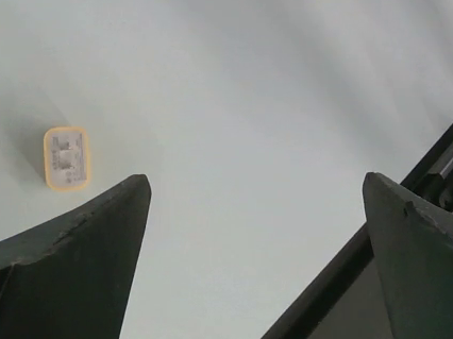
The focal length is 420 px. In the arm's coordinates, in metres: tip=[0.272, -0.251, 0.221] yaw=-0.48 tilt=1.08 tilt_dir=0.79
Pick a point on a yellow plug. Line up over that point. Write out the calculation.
Yellow plug: at (65, 158)
Where the gripper would land: (133, 185)
Gap right in the image ≈ -0.054 m
Gap up in the image ≈ 0.018 m
Image right, in the arm's axes = (cos(yaw), sin(yaw)) = (cos(-0.48), sin(-0.48)) = (0.887, -0.462)
Image up, in the arm's axes = (-sin(yaw), cos(yaw)) = (0.462, 0.887)
Move = gap right * image right + gap up * image up = -0.054 * (0.887, -0.462) + 0.018 * (0.462, 0.887) = (-0.040, 0.041) m
New position = tip + move = (0.272, -0.251) + (-0.040, 0.041) = (0.232, -0.210) m
Length of the move = sqrt((-0.040)^2 + 0.041^2) = 0.057 m
Lined up before the move (within 0.02 m)? 0.057 >= 0.02, so no
